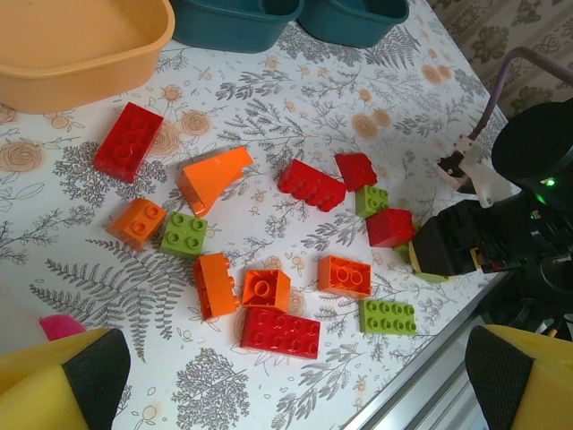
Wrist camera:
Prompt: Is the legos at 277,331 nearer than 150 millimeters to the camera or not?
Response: No

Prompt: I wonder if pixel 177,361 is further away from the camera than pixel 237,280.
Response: No

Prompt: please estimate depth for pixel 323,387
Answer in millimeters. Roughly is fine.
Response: 306 millimeters

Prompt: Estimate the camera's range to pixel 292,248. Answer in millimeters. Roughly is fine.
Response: 343 millimeters

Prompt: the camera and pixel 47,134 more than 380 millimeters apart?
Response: No

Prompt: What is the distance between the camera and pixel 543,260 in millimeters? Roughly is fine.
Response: 301 millimeters

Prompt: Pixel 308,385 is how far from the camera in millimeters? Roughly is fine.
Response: 301 millimeters

